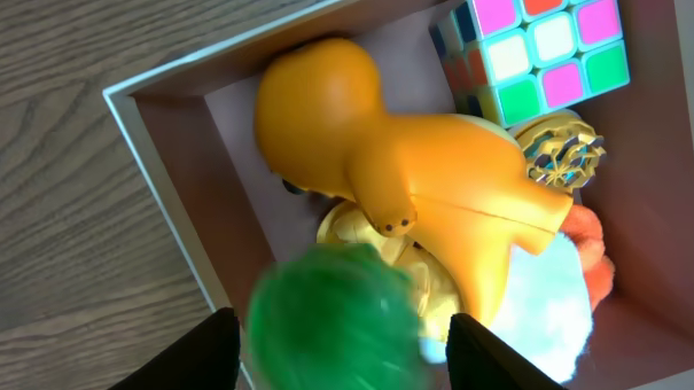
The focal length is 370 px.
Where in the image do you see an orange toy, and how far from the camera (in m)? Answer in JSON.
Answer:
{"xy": [413, 181], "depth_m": 0.133}

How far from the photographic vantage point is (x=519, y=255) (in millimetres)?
161

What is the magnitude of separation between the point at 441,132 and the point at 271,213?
117mm

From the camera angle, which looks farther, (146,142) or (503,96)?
(503,96)

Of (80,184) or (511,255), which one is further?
(80,184)

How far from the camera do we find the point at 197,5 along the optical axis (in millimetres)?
190

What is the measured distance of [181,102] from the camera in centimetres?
16.6

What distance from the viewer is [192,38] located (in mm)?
194

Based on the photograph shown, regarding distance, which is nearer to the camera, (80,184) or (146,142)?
(146,142)

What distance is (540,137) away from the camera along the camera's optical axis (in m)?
0.172

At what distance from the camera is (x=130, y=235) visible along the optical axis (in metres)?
0.219

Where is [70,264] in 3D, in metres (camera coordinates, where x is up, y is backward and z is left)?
(-0.042, -0.222, 0.167)

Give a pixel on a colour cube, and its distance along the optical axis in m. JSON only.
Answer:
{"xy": [539, 48], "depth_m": 0.147}

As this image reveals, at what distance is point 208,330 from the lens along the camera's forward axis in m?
0.079

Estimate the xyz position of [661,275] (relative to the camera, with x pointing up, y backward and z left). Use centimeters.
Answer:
(-3.9, -17.8, -15.1)

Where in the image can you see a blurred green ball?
(335, 322)

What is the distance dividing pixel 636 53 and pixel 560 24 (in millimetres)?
33

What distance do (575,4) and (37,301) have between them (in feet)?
1.063

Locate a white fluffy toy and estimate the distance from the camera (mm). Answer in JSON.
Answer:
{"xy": [539, 307], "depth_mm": 156}

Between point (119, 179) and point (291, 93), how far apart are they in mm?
127

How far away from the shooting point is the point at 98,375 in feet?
0.792
